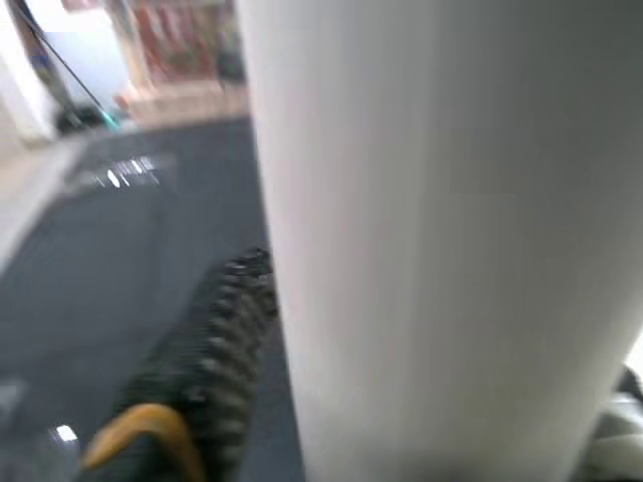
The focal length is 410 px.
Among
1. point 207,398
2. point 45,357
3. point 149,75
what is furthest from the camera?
point 149,75

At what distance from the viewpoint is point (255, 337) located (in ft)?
0.253

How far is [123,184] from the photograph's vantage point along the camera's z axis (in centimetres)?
47.2

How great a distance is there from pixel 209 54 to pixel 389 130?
0.999 meters

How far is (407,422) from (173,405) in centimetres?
3.7

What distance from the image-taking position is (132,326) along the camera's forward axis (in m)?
0.276

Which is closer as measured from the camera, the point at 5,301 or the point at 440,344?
the point at 440,344

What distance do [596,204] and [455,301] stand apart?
0.018 metres

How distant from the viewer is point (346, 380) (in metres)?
0.062

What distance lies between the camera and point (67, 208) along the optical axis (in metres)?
0.432

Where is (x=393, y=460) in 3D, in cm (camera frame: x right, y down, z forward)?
(1.2, 3.7, 6.6)

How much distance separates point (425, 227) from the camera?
0.147 feet

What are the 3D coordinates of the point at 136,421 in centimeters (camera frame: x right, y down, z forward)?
(-2.8, 2.8, 6.1)

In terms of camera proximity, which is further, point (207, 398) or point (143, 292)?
point (143, 292)

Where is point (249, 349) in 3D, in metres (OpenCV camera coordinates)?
(-0.013, 0.021, 0.075)

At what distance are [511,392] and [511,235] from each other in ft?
0.086

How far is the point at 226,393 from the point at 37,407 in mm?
225

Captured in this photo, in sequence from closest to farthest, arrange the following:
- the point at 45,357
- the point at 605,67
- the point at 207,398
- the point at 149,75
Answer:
the point at 605,67, the point at 207,398, the point at 45,357, the point at 149,75

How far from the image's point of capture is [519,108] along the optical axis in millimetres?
37

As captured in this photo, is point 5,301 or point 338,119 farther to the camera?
point 5,301

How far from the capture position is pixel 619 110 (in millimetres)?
37

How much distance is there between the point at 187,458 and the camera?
0.062m

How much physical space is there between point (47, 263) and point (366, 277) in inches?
15.11
